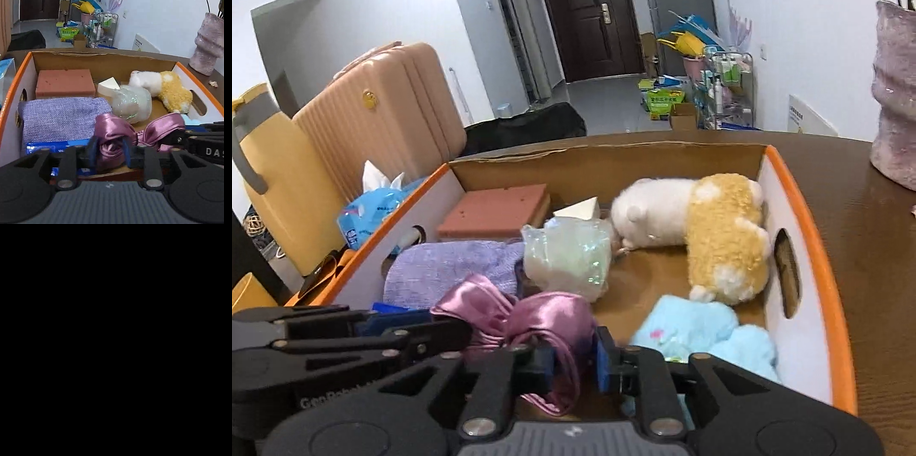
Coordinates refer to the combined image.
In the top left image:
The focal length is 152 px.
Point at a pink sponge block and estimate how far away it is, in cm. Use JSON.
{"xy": [65, 83], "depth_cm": 25.0}
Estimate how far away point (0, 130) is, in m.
0.115
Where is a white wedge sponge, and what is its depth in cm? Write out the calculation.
Position in the image: (108, 86)
Opposite edges: (99, 93), (117, 83)
Size in the image = sqrt((117 - 99)^2 + (93 - 83)^2) = 21 px
Real size ≈ 4.1 cm
Distance = focal length * real size / size in the image = 152 * 4.1 / 21 = 29.7 cm
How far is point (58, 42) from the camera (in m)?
2.355
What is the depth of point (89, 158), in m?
0.093
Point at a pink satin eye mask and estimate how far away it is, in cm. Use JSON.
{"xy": [111, 129], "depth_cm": 15.3}
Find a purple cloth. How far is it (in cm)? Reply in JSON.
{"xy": [62, 116], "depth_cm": 18.6}
